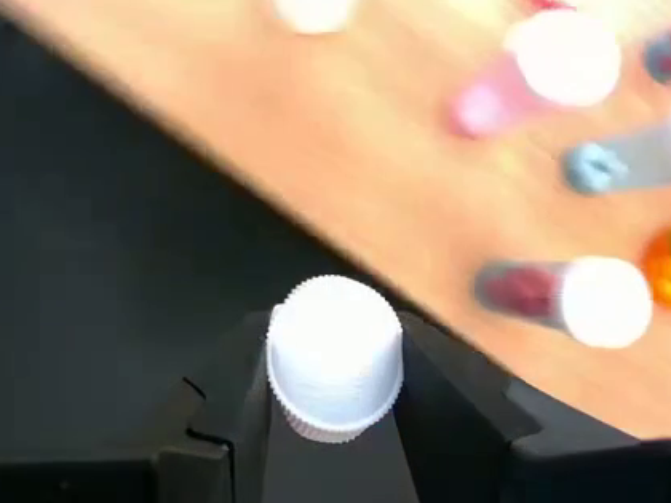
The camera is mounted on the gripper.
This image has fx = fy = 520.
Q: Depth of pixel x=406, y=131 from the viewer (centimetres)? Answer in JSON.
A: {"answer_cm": 21.0}
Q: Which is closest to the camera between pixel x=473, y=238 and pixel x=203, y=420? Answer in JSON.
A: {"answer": "pixel x=203, y=420"}
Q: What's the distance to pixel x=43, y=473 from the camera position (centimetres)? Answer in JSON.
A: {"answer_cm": 3.3}
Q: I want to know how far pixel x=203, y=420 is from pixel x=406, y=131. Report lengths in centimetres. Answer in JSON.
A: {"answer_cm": 16.8}
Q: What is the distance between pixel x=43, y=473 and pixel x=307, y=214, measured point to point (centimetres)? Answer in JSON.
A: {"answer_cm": 17.2}
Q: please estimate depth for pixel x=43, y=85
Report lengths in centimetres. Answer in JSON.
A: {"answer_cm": 22.4}
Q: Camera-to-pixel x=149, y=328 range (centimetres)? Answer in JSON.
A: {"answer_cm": 23.2}
